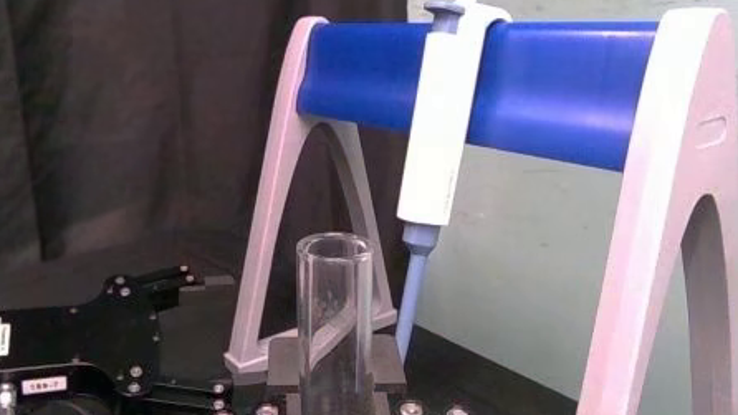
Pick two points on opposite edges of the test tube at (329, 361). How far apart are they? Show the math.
Actual size ≈ 1.5 cm
Edges: (300, 361), (369, 361)
Apparent size = 369 - 300 = 69 px
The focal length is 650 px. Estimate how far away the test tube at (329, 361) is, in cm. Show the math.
Depth = focal length · actual size / apparent size = 650 · 1.5 / 69 = 14.1 cm
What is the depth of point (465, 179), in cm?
89.5
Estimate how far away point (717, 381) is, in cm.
34.8
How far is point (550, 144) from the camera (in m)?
0.321
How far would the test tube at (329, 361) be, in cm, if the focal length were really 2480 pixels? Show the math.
Depth = focal length · actual size / apparent size = 2480 · 1.5 / 69 = 53.9 cm
